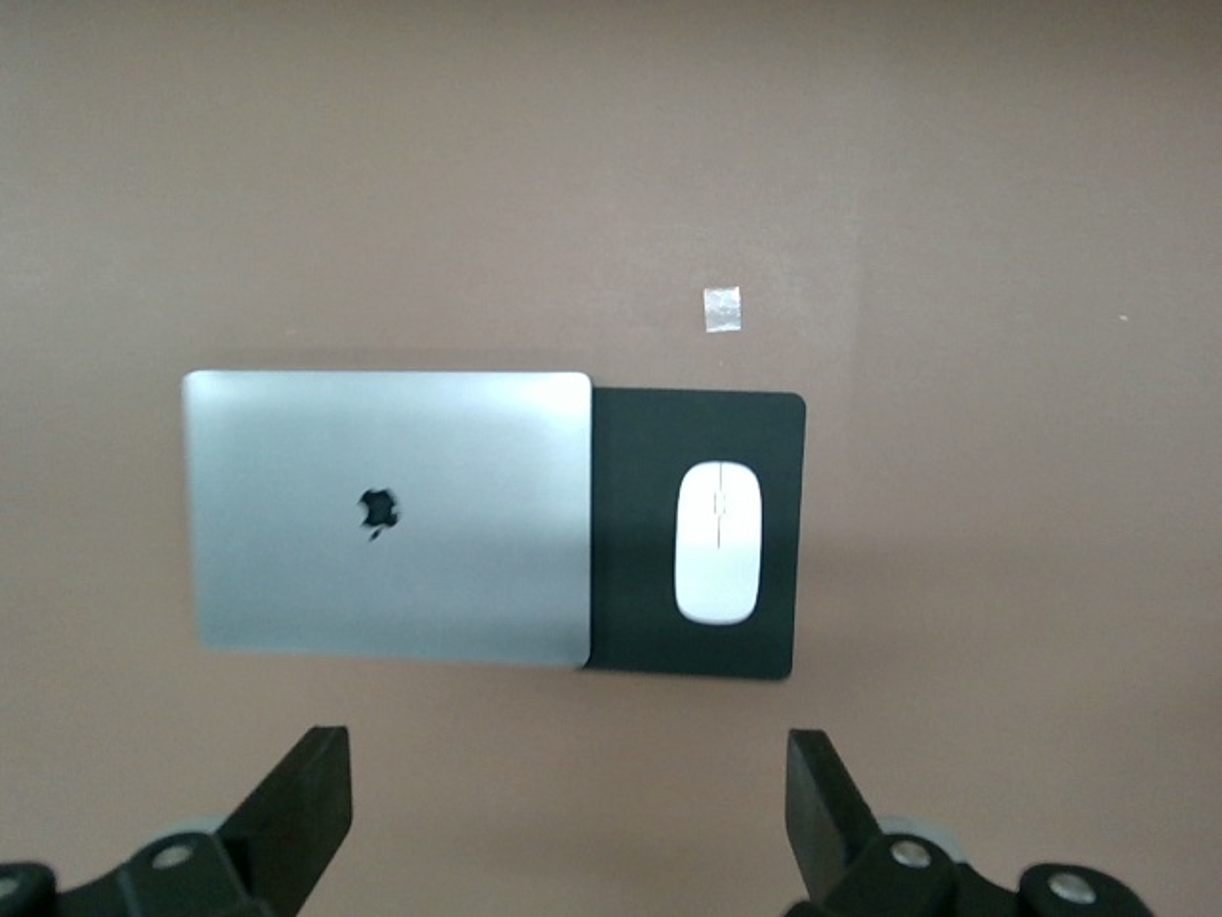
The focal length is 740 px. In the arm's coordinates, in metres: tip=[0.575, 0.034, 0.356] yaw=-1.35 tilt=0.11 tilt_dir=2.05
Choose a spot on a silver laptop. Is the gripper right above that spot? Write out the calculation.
Silver laptop: pixel (384, 514)
Going straight down, the gripper lands at: (659, 493)
Error right in the picture ≈ -0.199 m
Error up in the picture ≈ -0.014 m
Picture right, in the arm's axes = (cos(yaw), sin(yaw)) = (cos(-1.35), sin(-1.35)) = (0.219, -0.976)
Picture up, in the arm's axes = (-sin(yaw), cos(yaw)) = (0.976, 0.219)
Move = error right * picture right + error up * picture up = -0.199 * (0.219, -0.976) + (-0.014) * (0.976, 0.219) = (-0.057, 0.191) m
Target = tip + move = (0.575, 0.034) + (-0.057, 0.191) = (0.518, 0.225) m
Distance to move = sqrt((-0.057)^2 + 0.191^2) = 0.199 m
Lined up (within 0.02 m)? 0.199 >= 0.02, so no
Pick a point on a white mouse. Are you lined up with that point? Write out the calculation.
White mouse: pixel (718, 526)
Going straight down, the gripper lands at: (659, 493)
Error right in the picture ≈ 0.042 m
Error up in the picture ≈ -0.023 m
Picture right, in the arm's axes = (cos(yaw), sin(yaw)) = (cos(-1.35), sin(-1.35)) = (0.219, -0.976)
Picture up, in the arm's axes = (-sin(yaw), cos(yaw)) = (0.976, 0.219)
Move = error right * picture right + error up * picture up = 0.042 * (0.219, -0.976) + (-0.023) * (0.976, 0.219) = (-0.013, -0.046) m
Target = tip + move = (0.575, 0.034) + (-0.013, -0.046) = (0.562, -0.012) m
Distance to move = sqrt((-0.013)^2 + (-0.046)^2) = 0.048 m
Lined up (within 0.02 m)? 0.048 >= 0.02, so no
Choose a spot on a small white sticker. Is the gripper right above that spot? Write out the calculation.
Small white sticker: pixel (722, 304)
Going straight down, the gripper lands at: (659, 493)
Error right in the picture ≈ 0.045 m
Error up in the picture ≈ 0.131 m
Picture right, in the arm's axes = (cos(yaw), sin(yaw)) = (cos(-1.35), sin(-1.35)) = (0.219, -0.976)
Picture up, in the arm's axes = (-sin(yaw), cos(yaw)) = (0.976, 0.219)
Move = error right * picture right + error up * picture up = 0.045 * (0.219, -0.976) + 0.131 * (0.976, 0.219) = (0.138, -0.015) m
Target = tip + move = (0.575, 0.034) + (0.138, -0.015) = (0.713, 0.019) m
Distance to move = sqrt(0.138^2 + (-0.015)^2) = 0.139 m
Lined up (within 0.02 m)? 0.139 >= 0.02, so no
